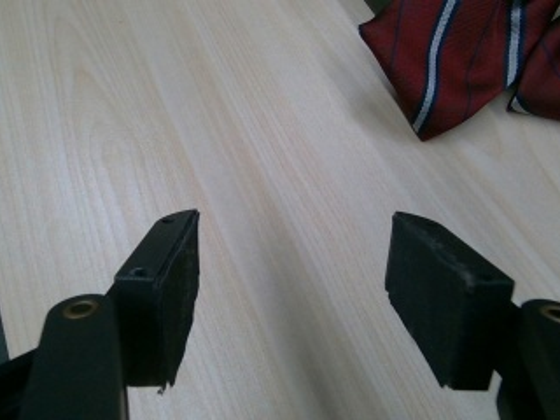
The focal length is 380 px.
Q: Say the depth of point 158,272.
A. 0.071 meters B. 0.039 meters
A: A
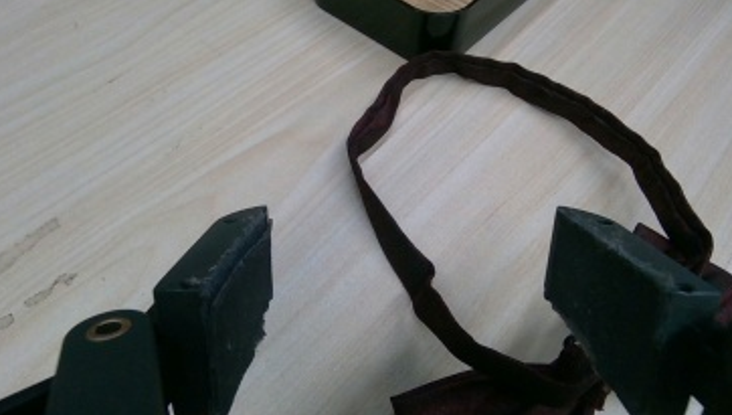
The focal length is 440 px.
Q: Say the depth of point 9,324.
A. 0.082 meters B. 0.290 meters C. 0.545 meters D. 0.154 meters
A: D
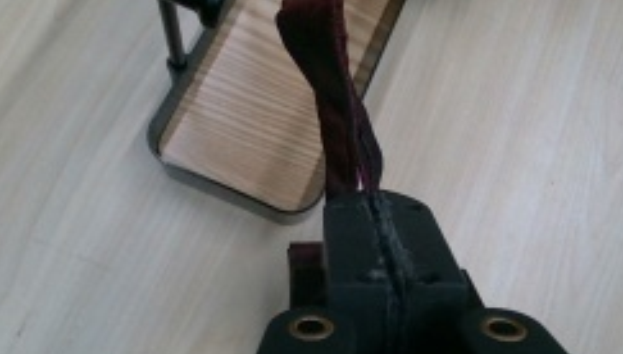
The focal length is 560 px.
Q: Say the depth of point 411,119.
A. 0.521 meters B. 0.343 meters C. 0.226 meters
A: B
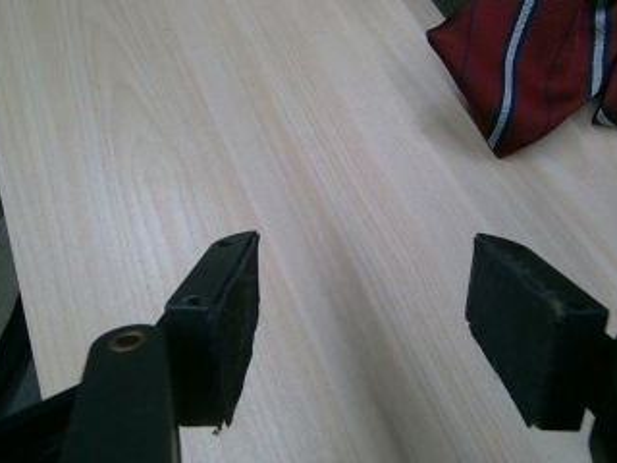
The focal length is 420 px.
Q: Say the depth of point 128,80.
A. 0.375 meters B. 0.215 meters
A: B
